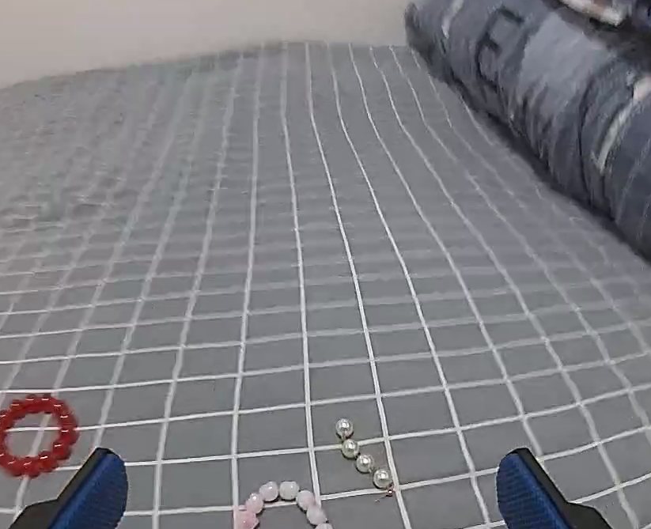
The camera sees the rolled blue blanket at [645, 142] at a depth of 0.44 meters.
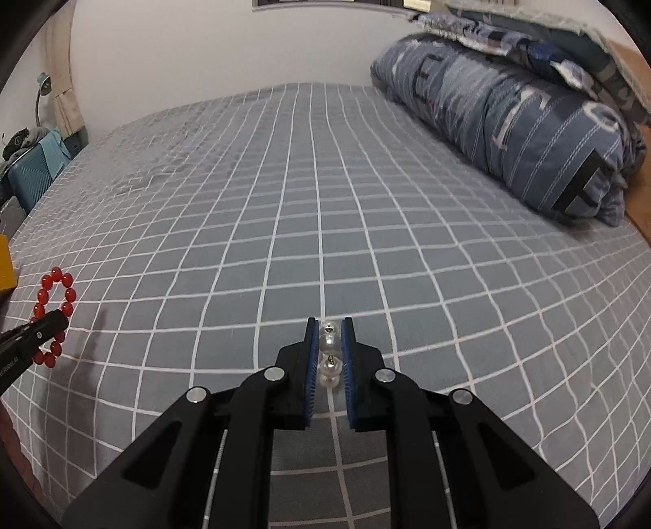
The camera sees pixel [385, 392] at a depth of 0.07 meters.
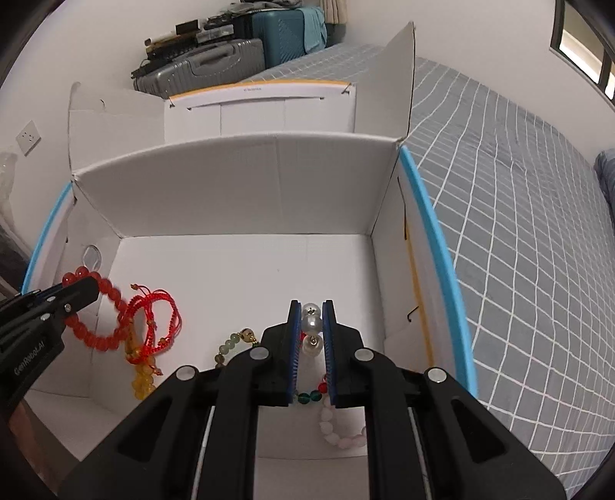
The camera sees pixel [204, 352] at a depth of 0.18 meters.
